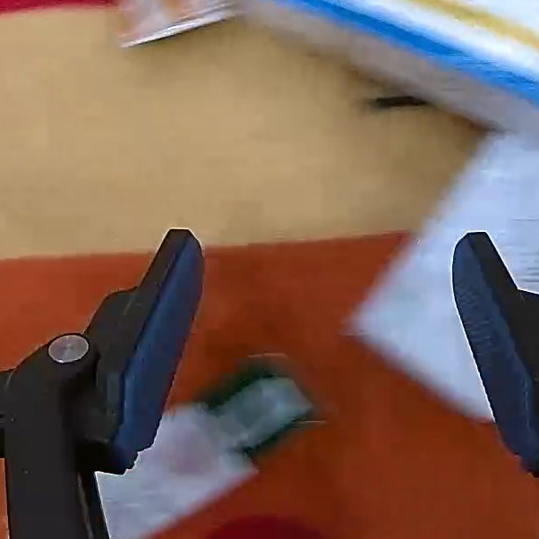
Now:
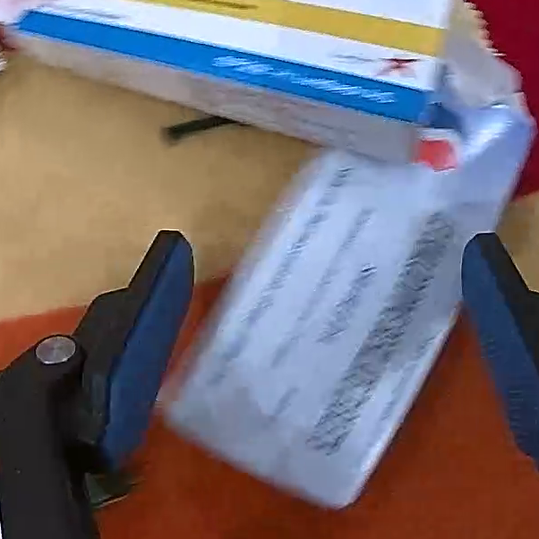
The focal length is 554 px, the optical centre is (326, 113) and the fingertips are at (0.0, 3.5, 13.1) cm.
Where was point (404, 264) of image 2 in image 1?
out of view
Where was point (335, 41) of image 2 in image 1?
[536, 55]
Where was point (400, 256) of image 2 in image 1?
out of view
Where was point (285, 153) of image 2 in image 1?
[464, 135]
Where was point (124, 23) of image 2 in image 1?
[361, 5]
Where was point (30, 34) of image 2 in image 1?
out of view
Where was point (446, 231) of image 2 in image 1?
out of view
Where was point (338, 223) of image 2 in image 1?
[507, 198]
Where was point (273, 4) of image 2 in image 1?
[488, 16]
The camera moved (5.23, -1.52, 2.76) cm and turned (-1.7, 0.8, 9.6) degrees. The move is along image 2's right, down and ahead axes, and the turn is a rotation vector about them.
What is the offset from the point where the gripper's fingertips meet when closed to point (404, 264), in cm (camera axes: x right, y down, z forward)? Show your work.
Match in image 1: out of view, so can't triangulate
Estimated depth: about 12.4 cm
Right of the camera = (x - centre x) * depth / focal length = (404 - 326) * 12.4 / 554 = 1.7 cm
Down from the camera = (y - centre y) * depth / focal length = (264 - 113) * 12.4 / 554 = 3.4 cm
Offset = (right, down, depth) - fingertips = (1.7, 3.4, 12.4) - (0.0, 3.5, 13.1) = (1.7, -0.1, -0.7) cm
Between the fingers? yes
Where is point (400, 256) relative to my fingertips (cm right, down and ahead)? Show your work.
Match in image 1: out of view, so can't triangulate
Estimated depth: about 12.5 cm
Right of the camera = (x - centre x) * depth / focal length = (400 - 326) * 12.5 / 554 = 1.7 cm
Down from the camera = (y - centre y) * depth / focal length = (256 - 113) * 12.5 / 554 = 3.2 cm
Offset = (right, down, depth) - fingertips = (1.7, 3.2, 12.5) - (0.0, 3.5, 13.1) = (1.7, -0.3, -0.6) cm
Between the fingers? yes
